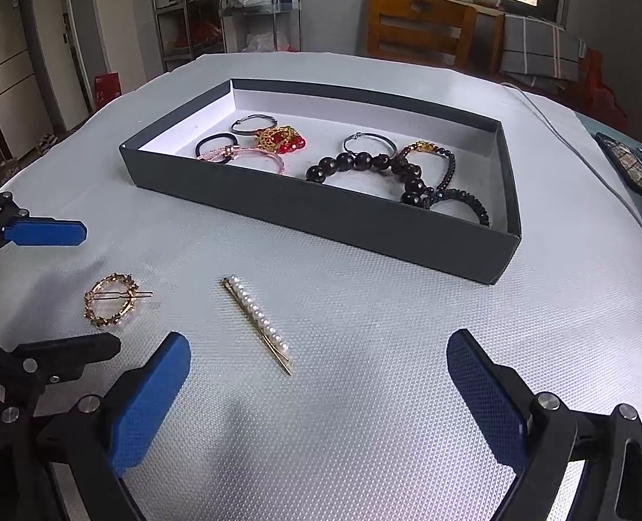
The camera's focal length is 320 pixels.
Which one is deeper in the image, the point at (483, 3) or the point at (104, 55)? Reply in plain English.

Measured from the camera, the farther of the point at (104, 55) and the point at (483, 3) is the point at (104, 55).

Give the depth of the point at (133, 400) relative to the camera. Reply in plain English.

The point at (133, 400) lies at roughly 2.7 in from the camera.

distance camera the point at (143, 225)
Reply in plain English.

In this image, the depth of the point at (143, 225) is roughly 8.4 in.

Report the point-to-point distance between the point at (471, 316) and the point at (104, 55). Reply in plain English.

The actual distance between the point at (471, 316) and the point at (104, 55) is close to 100.4 in.

distance from camera to the point at (315, 131)? Reply in plain English.

From the viewpoint of this photo, the point at (315, 131) is 11.7 in away.

What is the distance between the camera and the point at (188, 37)? Reply in plain English.

The depth of the point at (188, 37) is 72.6 in.

